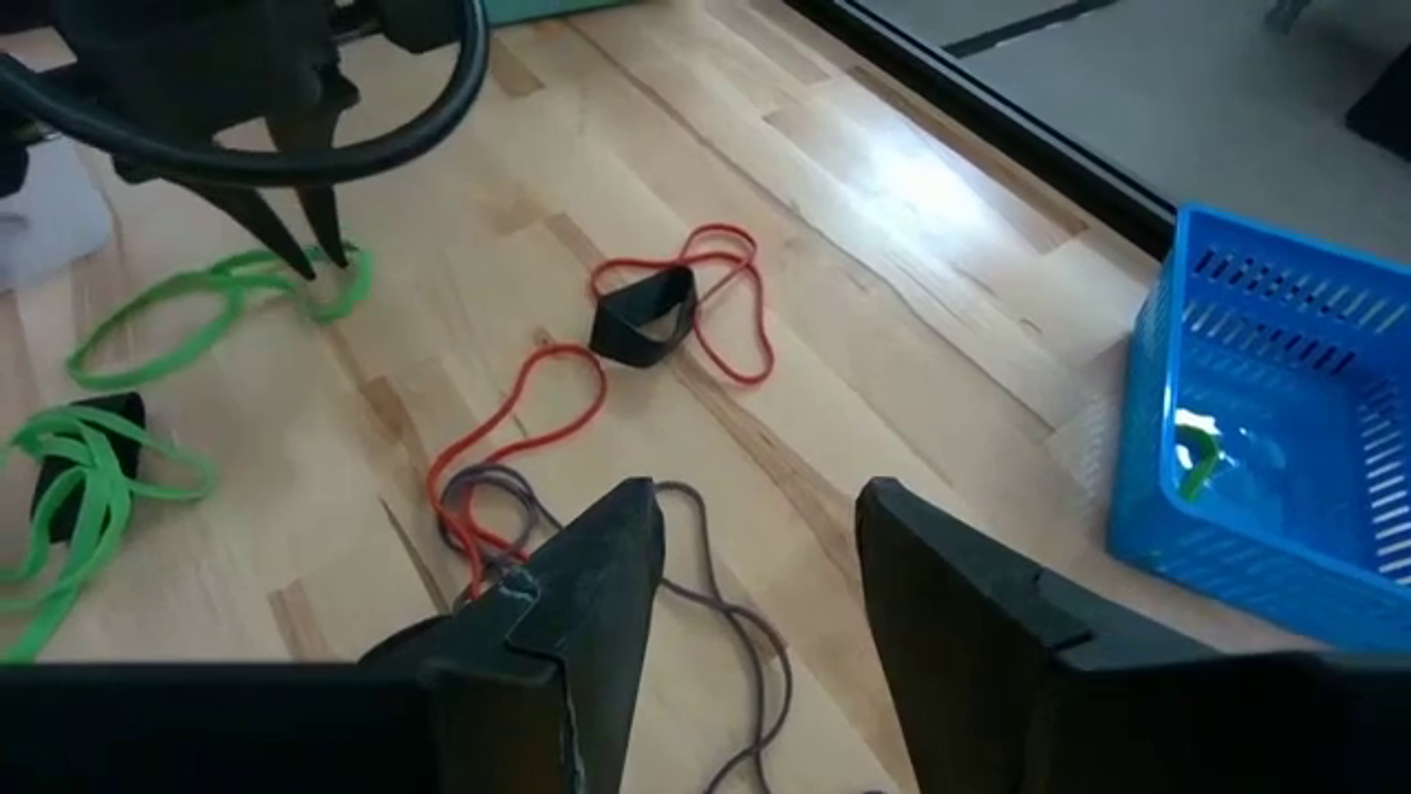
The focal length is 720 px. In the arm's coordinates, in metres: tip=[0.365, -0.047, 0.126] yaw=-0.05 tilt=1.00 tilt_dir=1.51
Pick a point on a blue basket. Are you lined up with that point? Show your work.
Blue basket: at (1271, 340)
Going straight down, the gripper lands at: (726, 719)
Error right in the image ≈ 0.236 m
Error up in the image ≈ 0.151 m
Image right, in the arm's axes = (cos(yaw), sin(yaw)) = (cos(-0.05), sin(-0.05)) = (0.999, -0.050)
Image up, in the arm's axes = (-sin(yaw), cos(yaw)) = (0.050, 0.999)
Move = error right * image right + error up * image up = 0.236 * (0.999, -0.050) + 0.151 * (0.050, 0.999) = (0.243, 0.139) m
Goal = tip + move = (0.365, -0.047) + (0.243, 0.139) = (0.608, 0.092) m
Length of the move = sqrt(0.243^2 + 0.139^2) = 0.280 m
Lined up (within 0.02 m)? 0.280 >= 0.02, so no
